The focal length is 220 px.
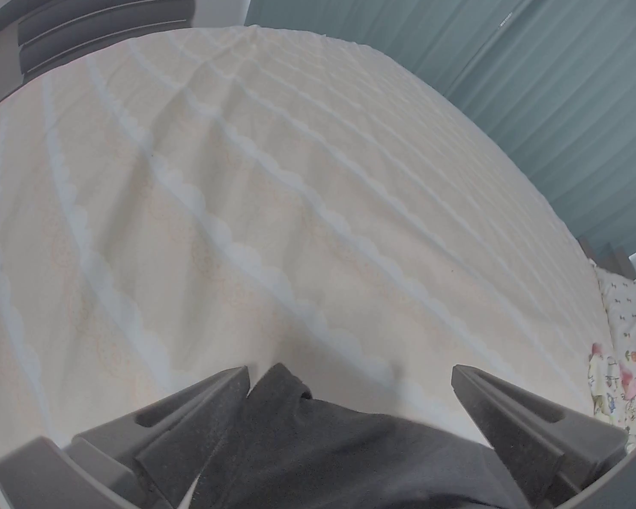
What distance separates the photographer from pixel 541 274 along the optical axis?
0.954 ft

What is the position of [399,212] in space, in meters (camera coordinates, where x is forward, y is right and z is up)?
(0.212, 0.081, 0.043)

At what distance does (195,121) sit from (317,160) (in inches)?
4.88

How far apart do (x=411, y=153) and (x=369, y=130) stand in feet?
0.24

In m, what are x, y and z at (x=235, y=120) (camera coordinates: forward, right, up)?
(0.200, -0.084, 0.132)

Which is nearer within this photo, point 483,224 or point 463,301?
point 463,301

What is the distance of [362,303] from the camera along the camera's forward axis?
0.15m

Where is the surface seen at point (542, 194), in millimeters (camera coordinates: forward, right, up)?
(908, 1332, 386)

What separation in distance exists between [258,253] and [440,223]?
0.662 ft

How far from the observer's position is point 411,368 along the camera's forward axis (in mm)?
136

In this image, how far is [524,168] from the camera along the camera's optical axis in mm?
909

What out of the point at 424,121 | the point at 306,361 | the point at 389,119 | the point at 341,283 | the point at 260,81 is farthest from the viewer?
the point at 424,121

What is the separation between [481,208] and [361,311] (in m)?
0.30

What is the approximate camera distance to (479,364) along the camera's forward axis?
153 millimetres

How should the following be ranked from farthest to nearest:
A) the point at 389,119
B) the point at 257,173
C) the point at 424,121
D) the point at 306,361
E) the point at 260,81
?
the point at 424,121 → the point at 389,119 → the point at 260,81 → the point at 257,173 → the point at 306,361

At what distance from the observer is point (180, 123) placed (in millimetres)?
174

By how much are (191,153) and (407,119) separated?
0.39 m

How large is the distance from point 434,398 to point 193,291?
6.84 inches

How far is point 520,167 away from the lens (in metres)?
0.93

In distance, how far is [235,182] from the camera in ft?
0.54

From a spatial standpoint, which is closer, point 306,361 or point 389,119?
point 306,361

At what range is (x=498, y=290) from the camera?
0.695 ft

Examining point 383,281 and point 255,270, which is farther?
point 383,281
